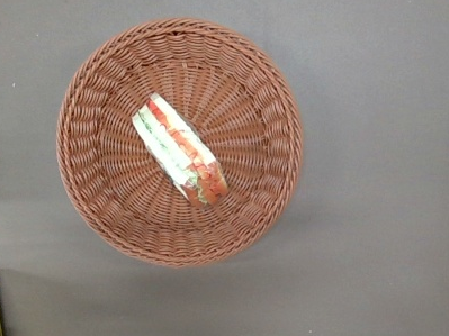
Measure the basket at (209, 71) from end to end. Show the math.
Real span ≈ 28.9 cm
Opposite edges: (180, 19), (180, 265)
Apparent span = 265 - 19 = 246 px
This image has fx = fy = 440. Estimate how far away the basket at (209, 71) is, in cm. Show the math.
Distance = focal length * real span / apparent span = 440 * 28.9 / 246 = 51.7 cm
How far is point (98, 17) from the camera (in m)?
0.538
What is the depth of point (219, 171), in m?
0.477
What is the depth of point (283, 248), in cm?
60.8
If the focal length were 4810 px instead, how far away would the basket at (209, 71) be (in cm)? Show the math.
Distance = focal length * real span / apparent span = 4810 * 28.9 / 246 = 565.1 cm
